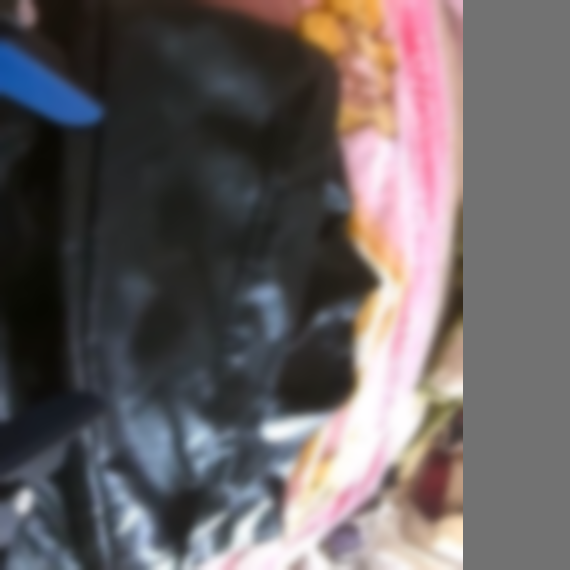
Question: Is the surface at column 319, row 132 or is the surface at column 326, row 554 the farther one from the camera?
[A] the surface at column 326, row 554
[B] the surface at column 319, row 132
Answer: A

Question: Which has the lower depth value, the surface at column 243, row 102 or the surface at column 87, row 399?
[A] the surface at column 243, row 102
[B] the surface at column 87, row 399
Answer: B

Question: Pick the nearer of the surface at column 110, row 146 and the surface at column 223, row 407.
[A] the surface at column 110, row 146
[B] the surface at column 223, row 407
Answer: A

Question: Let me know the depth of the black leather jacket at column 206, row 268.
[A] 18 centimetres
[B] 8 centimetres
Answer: A

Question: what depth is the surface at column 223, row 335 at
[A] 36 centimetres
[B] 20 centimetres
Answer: B

